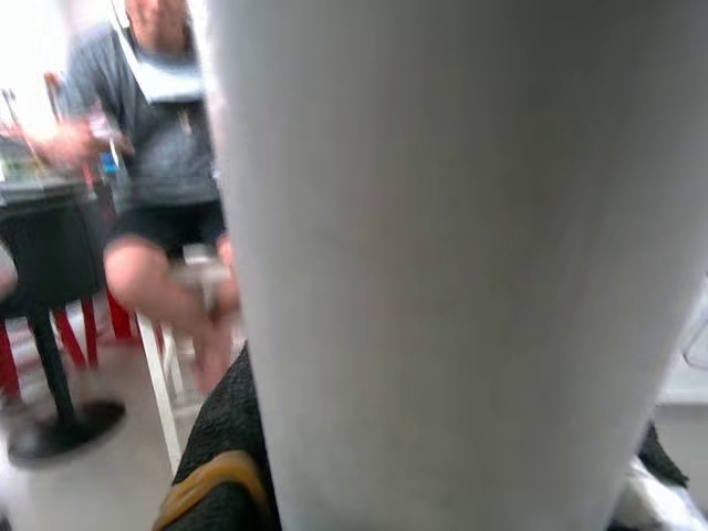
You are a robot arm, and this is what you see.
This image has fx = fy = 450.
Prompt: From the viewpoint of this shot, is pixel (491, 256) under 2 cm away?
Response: nope

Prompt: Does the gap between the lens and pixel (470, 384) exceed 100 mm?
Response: nope

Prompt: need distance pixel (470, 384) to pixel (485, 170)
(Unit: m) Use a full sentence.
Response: The vector from pixel (470, 384) to pixel (485, 170) has a length of 0.020 m.

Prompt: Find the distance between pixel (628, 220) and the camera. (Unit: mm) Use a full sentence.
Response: Seen from the camera, pixel (628, 220) lies at a depth of 36 mm.

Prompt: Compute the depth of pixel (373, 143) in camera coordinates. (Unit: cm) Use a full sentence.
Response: Looking through the camera, pixel (373, 143) is about 3.5 cm away.

